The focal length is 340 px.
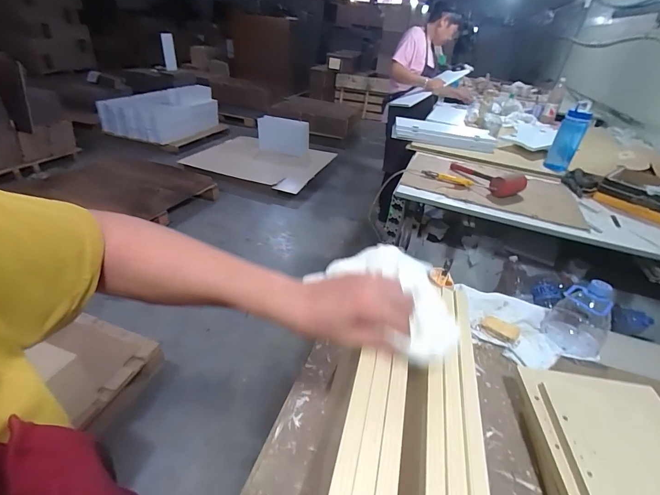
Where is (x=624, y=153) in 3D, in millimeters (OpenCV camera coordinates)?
(1421, -457, 1605)

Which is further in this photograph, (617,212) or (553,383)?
(617,212)

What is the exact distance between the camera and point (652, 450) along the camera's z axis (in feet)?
1.353

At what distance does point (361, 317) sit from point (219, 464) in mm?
1321

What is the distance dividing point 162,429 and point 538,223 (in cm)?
161.6

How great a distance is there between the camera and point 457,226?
5.120 feet

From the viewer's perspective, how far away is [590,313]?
0.585 m

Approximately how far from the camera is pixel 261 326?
65.11 inches

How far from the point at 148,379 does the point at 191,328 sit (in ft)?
0.901

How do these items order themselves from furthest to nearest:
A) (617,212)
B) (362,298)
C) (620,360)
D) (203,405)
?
(203,405) → (617,212) → (620,360) → (362,298)

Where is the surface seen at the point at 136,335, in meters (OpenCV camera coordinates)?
(-0.872, 0.398, 1.528)

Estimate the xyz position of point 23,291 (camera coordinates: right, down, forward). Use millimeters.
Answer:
(-209, 30, 231)

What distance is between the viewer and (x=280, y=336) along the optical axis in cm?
161.9

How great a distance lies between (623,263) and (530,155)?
68.5cm

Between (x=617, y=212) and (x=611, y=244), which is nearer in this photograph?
(x=611, y=244)

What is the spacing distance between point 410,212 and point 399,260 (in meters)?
1.184

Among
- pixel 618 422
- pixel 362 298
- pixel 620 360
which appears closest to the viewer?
pixel 362 298

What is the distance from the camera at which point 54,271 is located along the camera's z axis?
245 mm

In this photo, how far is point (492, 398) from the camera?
0.530 metres

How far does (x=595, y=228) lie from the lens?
114.1 centimetres

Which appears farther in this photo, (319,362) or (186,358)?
(186,358)

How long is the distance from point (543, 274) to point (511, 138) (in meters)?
0.820

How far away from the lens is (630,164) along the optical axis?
1484 millimetres
